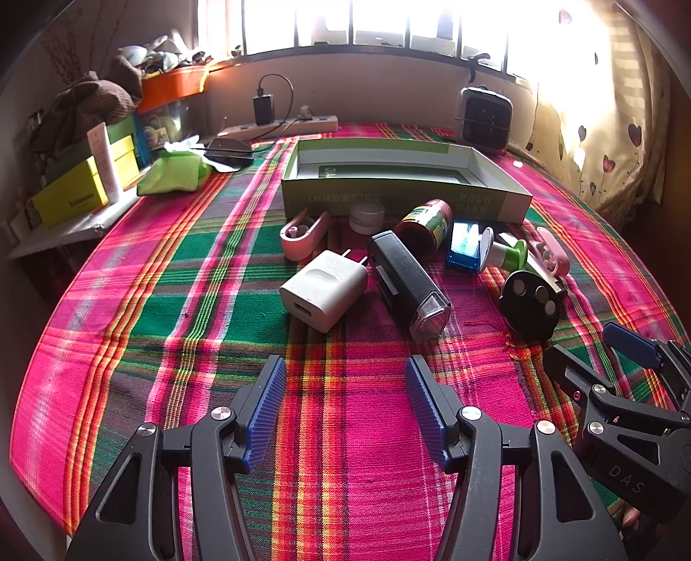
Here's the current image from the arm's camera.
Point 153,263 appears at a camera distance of 184 millimetres.
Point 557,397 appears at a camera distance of 104 millimetres.
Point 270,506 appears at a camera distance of 78 millimetres.
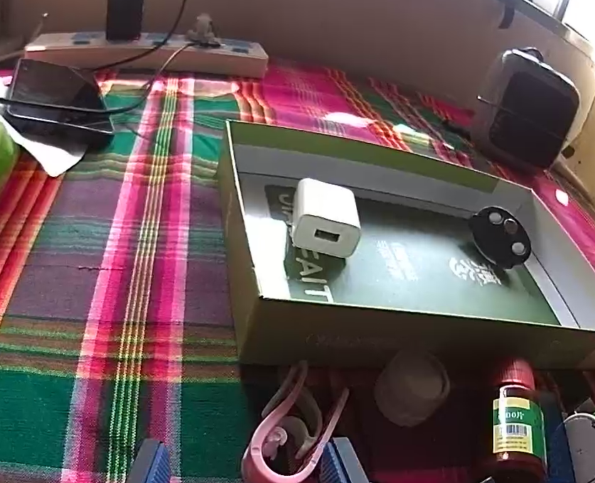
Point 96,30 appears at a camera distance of 517 millimetres.
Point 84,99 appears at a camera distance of 286 millimetres.
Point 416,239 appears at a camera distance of 262 millimetres.
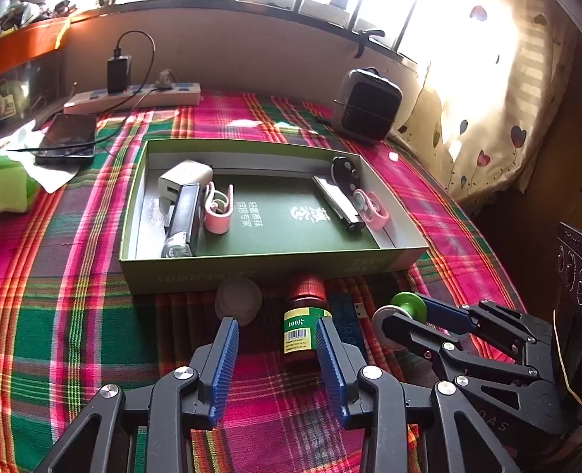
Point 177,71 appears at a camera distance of 441 millimetres.
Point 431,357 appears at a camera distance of 119 millimetres.
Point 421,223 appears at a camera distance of 307 millimetres.
